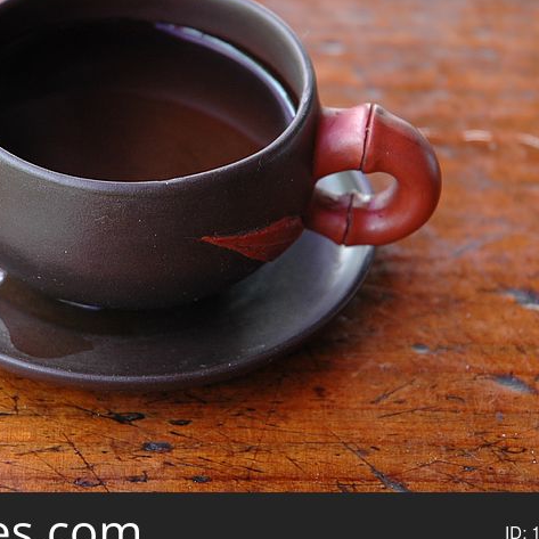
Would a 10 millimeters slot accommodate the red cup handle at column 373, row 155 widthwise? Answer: No
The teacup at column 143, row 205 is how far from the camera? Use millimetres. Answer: From where the picture was taken, the teacup at column 143, row 205 is about 336 millimeters away.
